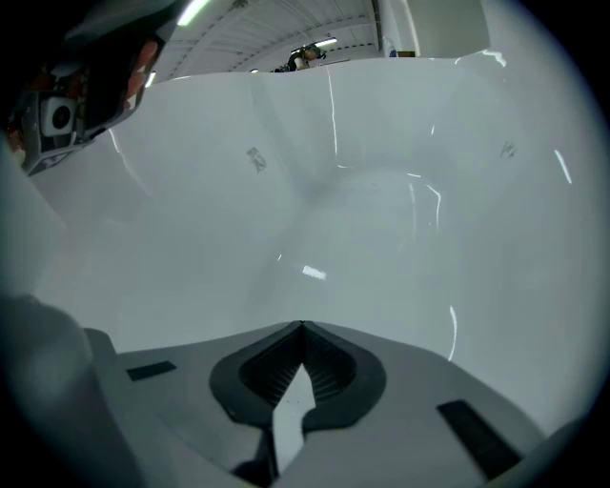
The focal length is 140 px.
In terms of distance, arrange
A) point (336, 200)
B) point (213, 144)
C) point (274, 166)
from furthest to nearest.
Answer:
point (336, 200)
point (274, 166)
point (213, 144)

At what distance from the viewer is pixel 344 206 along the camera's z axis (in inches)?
17.51

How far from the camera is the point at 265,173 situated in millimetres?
347

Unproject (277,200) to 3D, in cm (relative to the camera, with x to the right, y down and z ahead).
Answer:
(-7.5, -13.7, 39.2)

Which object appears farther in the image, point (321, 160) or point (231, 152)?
point (321, 160)

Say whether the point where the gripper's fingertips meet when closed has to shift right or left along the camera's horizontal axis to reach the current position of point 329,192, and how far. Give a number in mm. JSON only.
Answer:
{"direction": "right", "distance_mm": 96}

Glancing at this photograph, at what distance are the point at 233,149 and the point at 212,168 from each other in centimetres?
6.9

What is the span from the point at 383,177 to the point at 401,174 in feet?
0.256

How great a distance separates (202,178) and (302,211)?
295mm

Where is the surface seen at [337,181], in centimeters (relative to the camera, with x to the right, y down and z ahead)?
(13.0, -26.4, 52.6)

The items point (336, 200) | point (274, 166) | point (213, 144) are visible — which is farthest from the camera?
point (336, 200)

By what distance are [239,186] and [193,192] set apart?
0.104m

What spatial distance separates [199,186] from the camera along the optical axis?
0.235 m

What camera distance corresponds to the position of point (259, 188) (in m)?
0.342

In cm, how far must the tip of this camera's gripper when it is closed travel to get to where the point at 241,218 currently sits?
27.9

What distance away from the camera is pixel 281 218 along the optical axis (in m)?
0.406

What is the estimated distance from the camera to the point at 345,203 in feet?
1.482

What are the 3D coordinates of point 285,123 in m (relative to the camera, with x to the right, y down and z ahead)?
(-0.061, -0.407, 0.379)

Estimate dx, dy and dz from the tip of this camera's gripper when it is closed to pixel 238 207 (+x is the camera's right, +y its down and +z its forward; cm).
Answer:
(-14.3, -14.9, 20.0)

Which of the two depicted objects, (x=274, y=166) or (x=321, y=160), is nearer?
(x=274, y=166)

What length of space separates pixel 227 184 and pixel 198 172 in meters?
0.065

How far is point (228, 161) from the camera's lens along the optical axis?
0.265 metres

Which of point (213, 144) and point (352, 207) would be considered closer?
point (213, 144)

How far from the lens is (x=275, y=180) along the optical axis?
37.8 centimetres

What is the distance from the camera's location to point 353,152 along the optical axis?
550 millimetres

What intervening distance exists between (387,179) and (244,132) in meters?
0.505
